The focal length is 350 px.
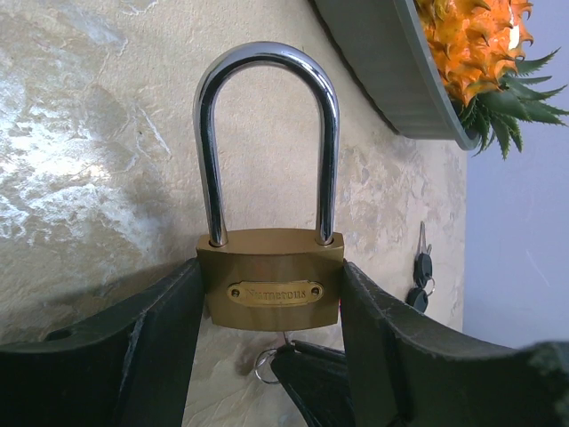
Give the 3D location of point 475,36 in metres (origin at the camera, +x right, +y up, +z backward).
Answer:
(0.115, 0.111, -0.212)

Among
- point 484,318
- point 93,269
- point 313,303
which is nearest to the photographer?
point 93,269

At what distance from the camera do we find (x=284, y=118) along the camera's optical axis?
0.198 metres

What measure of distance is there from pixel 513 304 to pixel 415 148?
1.161 feet

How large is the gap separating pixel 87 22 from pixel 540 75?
622 mm

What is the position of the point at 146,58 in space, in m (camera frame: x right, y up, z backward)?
(-0.056, 0.061, -0.133)

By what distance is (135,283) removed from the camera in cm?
13.2

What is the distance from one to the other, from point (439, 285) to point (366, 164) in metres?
0.251

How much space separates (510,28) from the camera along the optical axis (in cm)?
21.1

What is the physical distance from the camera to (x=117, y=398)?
0.247 ft

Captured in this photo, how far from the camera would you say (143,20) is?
5.19 inches

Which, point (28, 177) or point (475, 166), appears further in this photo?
point (475, 166)

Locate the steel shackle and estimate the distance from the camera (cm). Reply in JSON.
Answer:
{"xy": [268, 132], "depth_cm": 18.7}

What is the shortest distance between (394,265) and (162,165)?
250 millimetres

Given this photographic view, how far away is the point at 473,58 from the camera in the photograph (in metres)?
0.221

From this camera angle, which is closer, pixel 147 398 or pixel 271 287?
pixel 147 398

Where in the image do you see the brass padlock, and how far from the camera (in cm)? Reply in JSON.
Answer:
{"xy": [271, 277], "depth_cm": 13.5}

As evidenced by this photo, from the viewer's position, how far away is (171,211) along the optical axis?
0.143m

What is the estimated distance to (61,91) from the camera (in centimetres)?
11.1

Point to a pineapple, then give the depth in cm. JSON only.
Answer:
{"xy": [471, 44], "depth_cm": 21.5}
